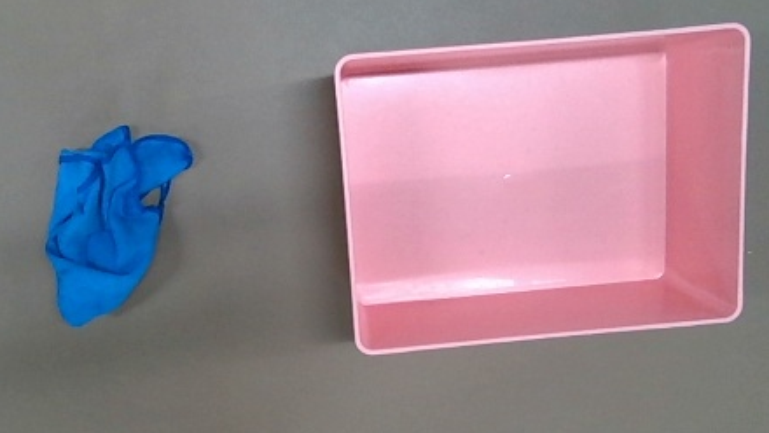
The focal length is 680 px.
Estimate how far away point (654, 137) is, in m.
0.615
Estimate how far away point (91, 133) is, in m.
0.611
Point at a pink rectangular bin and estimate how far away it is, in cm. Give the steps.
Position in the image: (546, 320)
Endpoints: (345, 206), (744, 174)
Span in pixels = √((744 - 345)² + (206 - 174)²) = 400 px
Real span ≈ 32.5 cm
Depth = focal length × real span / span in pixels = 680 × 32.5 / 400 = 55.2 cm
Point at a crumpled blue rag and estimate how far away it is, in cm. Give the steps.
Position in the image: (114, 222)
Endpoints: (63, 315), (134, 138)
Span in pixels = √((134 - 63)² + (315 - 138)²) = 191 px
Real span ≈ 16.9 cm
Depth = focal length × real span / span in pixels = 680 × 16.9 / 191 = 60.2 cm
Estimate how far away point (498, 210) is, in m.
0.623
